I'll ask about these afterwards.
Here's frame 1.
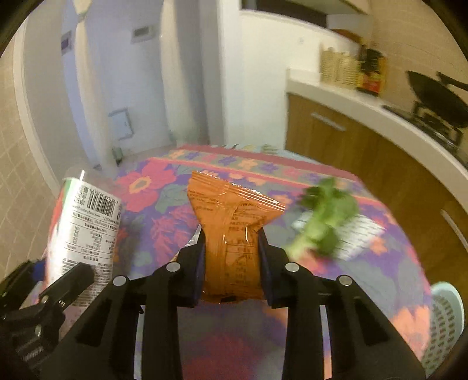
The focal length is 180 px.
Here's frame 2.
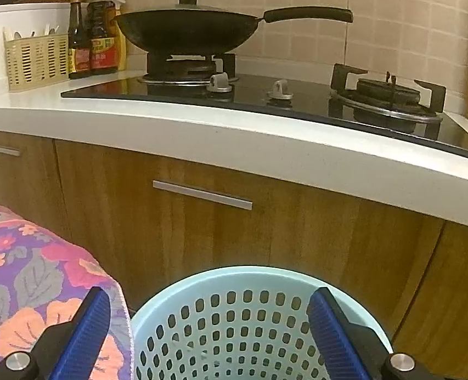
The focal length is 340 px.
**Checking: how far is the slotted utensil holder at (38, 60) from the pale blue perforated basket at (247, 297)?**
about 794 mm

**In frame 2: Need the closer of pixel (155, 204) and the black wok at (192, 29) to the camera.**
pixel (155, 204)

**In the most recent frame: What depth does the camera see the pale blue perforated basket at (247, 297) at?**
about 404 mm

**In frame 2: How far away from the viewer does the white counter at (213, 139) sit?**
about 384 mm

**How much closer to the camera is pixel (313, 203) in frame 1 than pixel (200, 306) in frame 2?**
196 mm

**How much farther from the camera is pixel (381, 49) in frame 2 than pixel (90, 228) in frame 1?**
660 mm

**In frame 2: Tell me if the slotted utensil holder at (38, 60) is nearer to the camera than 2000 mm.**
yes

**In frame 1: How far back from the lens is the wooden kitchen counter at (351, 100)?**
about 340 mm

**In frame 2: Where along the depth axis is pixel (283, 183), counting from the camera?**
about 389 mm

